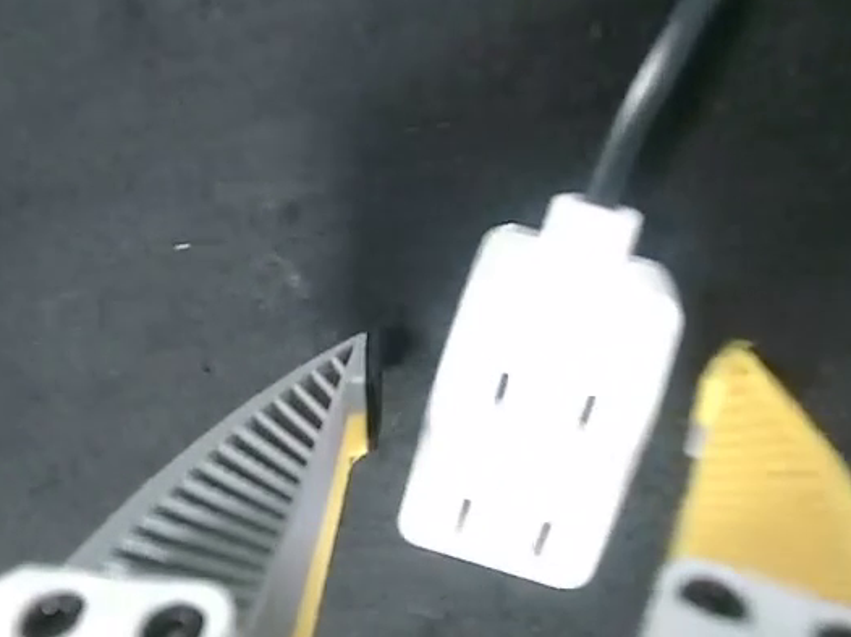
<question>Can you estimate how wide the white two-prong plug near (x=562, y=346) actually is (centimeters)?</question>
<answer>2.8 centimeters</answer>
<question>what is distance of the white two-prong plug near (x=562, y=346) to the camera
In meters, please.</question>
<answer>The depth is 0.095 meters.</answer>
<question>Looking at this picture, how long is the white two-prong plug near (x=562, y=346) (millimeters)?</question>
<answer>It comes to about 55 millimeters.</answer>
